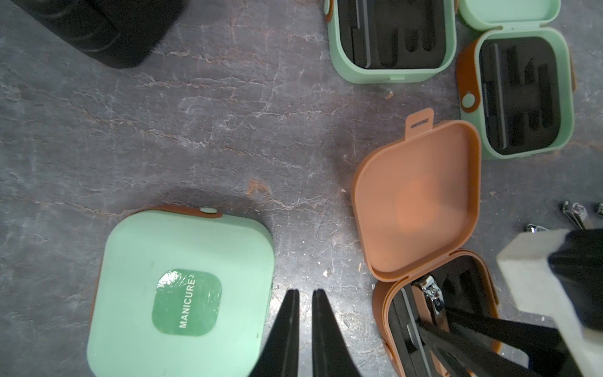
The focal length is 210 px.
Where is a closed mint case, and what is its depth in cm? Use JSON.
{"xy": [182, 287], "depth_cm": 13.7}
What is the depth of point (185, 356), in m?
0.138
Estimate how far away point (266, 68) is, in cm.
16.9
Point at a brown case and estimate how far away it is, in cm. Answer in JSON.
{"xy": [381, 303], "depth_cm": 17.8}
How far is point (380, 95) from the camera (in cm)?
18.7
